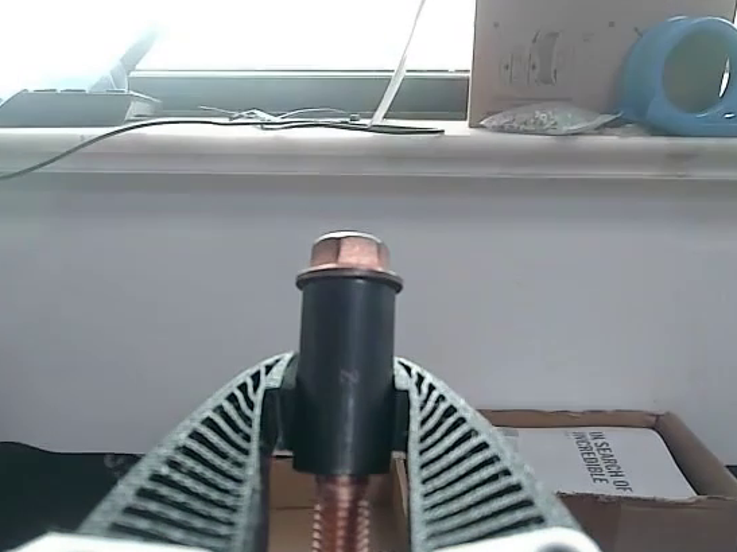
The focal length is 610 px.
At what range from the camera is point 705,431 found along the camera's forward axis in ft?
1.631

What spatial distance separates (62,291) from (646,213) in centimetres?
44.3

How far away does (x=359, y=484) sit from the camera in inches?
4.70

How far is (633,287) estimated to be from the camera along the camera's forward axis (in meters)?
0.467

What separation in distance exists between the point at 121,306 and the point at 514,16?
0.362 metres

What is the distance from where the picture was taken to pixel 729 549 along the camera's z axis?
401 millimetres

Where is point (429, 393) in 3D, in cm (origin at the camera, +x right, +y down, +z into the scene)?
(1.2, 2.3, 12.0)

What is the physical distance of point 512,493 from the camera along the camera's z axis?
9.3 centimetres

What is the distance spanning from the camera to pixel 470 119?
45.2 centimetres

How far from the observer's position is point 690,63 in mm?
431

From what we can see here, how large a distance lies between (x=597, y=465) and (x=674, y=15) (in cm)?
32.2

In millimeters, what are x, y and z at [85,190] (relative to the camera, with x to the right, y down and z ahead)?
(-208, -63, 449)

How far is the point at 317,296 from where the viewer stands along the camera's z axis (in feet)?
0.409

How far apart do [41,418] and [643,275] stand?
49.1cm

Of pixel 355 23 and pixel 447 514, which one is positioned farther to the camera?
pixel 355 23

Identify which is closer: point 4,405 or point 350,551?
point 350,551

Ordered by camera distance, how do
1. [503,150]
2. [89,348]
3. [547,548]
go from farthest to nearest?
[89,348] > [503,150] > [547,548]

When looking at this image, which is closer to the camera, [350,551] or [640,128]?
[350,551]

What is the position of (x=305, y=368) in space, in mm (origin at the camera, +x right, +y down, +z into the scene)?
(-13, 19, 125)

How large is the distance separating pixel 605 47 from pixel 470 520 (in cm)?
43.2

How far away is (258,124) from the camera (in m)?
0.432

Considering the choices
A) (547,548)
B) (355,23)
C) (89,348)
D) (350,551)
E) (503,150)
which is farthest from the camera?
(355,23)

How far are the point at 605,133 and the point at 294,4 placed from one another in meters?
0.303
